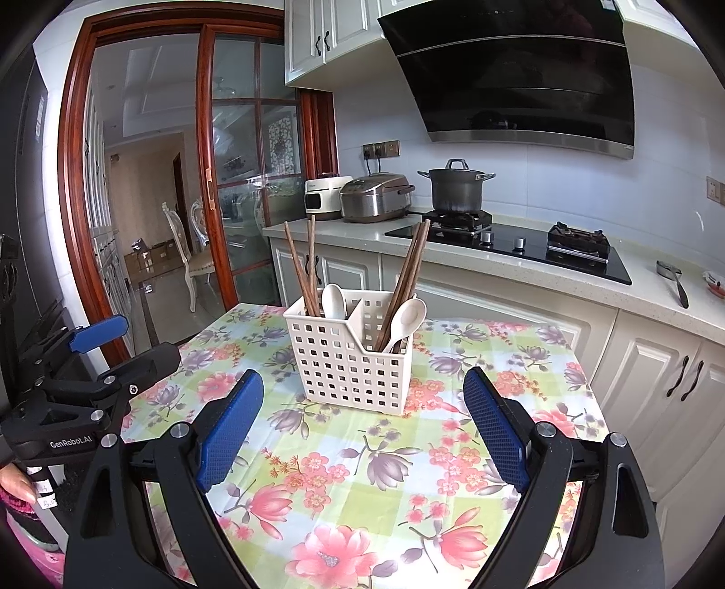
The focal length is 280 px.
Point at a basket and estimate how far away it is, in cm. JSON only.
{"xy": [338, 364], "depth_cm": 33.7}
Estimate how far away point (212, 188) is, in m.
1.215
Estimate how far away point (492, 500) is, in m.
0.220
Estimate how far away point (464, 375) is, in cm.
41.8
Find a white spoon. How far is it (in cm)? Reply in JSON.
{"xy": [408, 316], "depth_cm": 33.3}
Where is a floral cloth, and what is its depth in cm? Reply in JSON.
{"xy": [331, 495], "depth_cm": 25.0}
